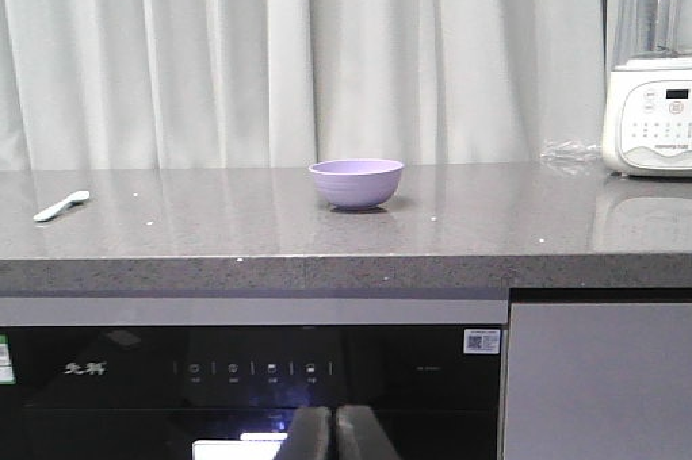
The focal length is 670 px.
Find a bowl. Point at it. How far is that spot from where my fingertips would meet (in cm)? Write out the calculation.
Where the fingertips would meet: pixel (333, 455), depth ~ 12.0 cm
Bowl: pixel (355, 184), depth ~ 91.1 cm
Ahead = object depth - fingertip depth = 91.1 - 12.0 = 79.1 cm
Right of the fingertips ~ 3.0 cm
Down from the fingertips ~ -17.3 cm
Distance = sqrt(ahead**2 + right**2 + down**2) = sqrt(79.1**2 + 3.0**2 + (-17.3)**2) = 81.0 cm
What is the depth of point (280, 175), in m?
1.247
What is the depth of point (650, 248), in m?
0.706
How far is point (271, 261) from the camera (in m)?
0.732
